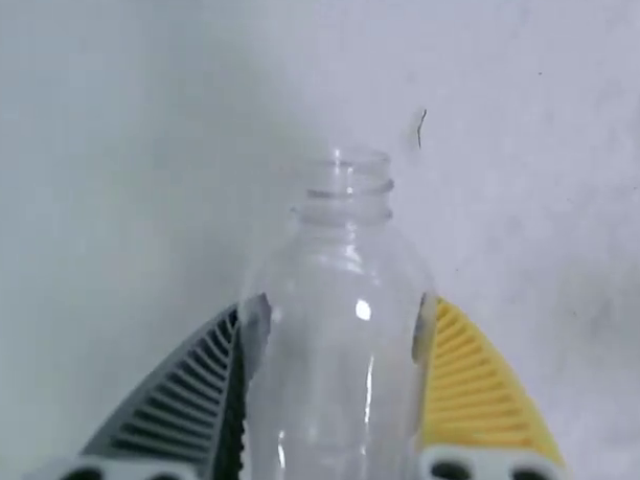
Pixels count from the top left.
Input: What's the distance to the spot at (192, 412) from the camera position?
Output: 0.09 m from the camera.
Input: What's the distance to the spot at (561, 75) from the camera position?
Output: 0.17 m from the camera.
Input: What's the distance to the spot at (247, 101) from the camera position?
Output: 0.21 m from the camera.
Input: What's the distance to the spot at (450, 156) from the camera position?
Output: 0.18 m from the camera.
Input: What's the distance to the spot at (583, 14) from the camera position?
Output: 0.17 m from the camera.
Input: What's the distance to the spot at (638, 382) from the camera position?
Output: 0.16 m from the camera.
